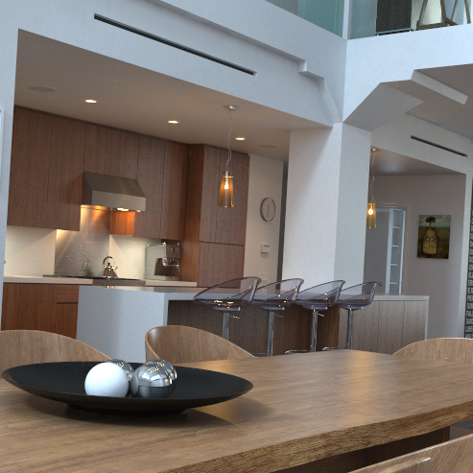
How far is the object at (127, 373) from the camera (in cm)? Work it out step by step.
Opposite edges: (112, 358), (133, 394)
Physical size ≈ 10.1 cm
Apparent size = √((133 - 112)² + (394 - 358)²) = 42 px
Focal length ≈ 850 px
Depth = focal length · physical size / apparent size = 850 · 10.1 / 42 = 204.4 cm
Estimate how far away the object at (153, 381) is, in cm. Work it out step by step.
Opposite edges: (130, 378), (176, 378)
Physical size ≈ 10.5 cm
Apparent size = 176 - 130 = 46 px
Depth = focal length · physical size / apparent size = 850 · 10.5 / 46 = 194.0 cm
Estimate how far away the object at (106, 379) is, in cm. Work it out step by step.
Opposite edges: (84, 381), (128, 381)
Physical size ≈ 10.0 cm
Apparent size = 128 - 84 = 44 px
Depth = focal length · physical size / apparent size = 850 · 10.0 / 44 = 193.2 cm
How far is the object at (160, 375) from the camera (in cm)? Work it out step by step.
Opposite edges: (157, 358), (157, 397)
Physical size ≈ 9.4 cm
Apparent size = 397 - 358 = 39 px
Depth = focal length · physical size / apparent size = 850 · 9.4 / 39 = 204.9 cm
